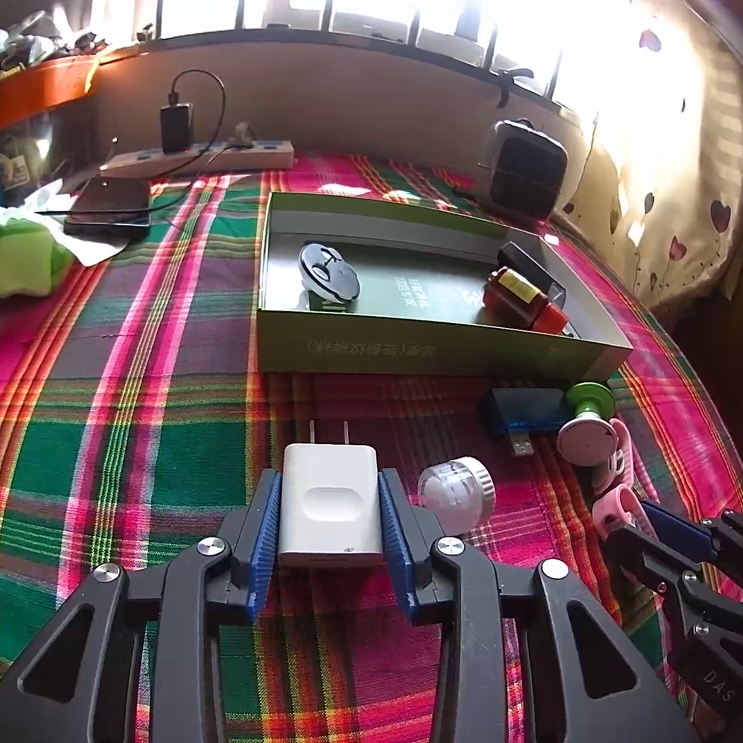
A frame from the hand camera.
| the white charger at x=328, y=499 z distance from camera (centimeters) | 10.7 |
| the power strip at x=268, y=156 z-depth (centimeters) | 36.0 |
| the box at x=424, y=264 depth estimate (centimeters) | 24.4 |
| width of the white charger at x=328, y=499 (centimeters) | 3.1 |
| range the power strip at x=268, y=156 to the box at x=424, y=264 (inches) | 10.5 |
